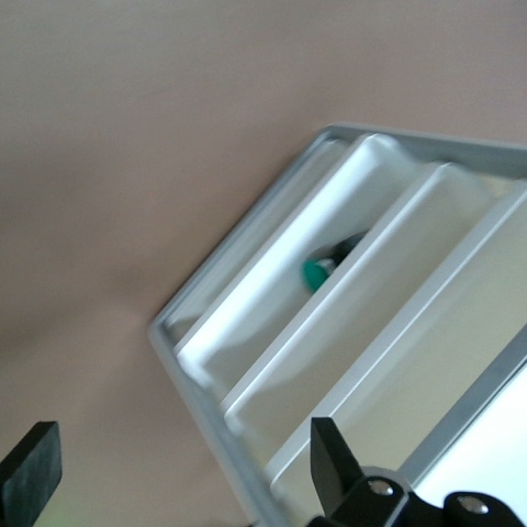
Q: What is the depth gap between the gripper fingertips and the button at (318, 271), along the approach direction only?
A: 8.7 in
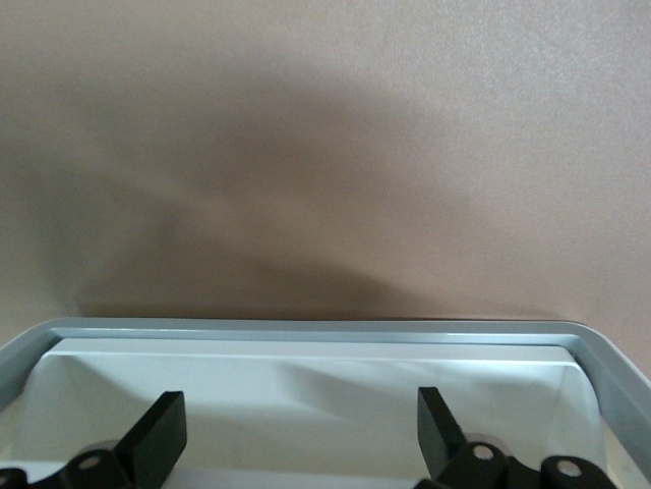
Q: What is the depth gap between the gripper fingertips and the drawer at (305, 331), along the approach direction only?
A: 1.0 in
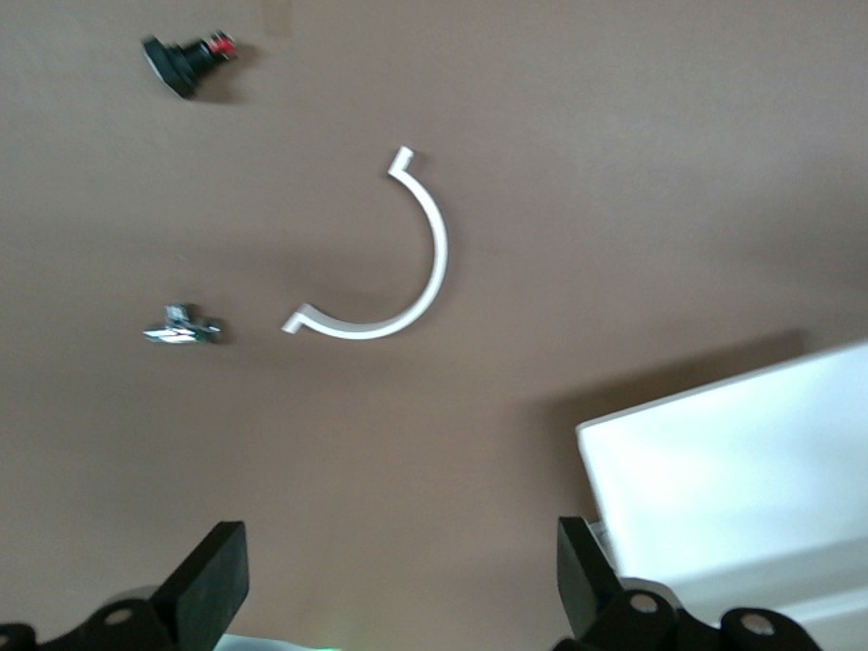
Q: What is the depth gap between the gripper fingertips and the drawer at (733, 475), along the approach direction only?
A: 10.7 in
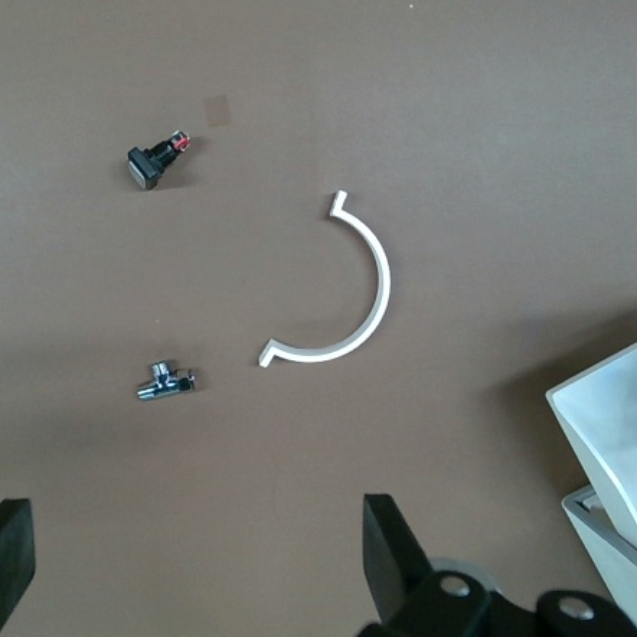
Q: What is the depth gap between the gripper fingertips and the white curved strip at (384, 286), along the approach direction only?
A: 16.0 in
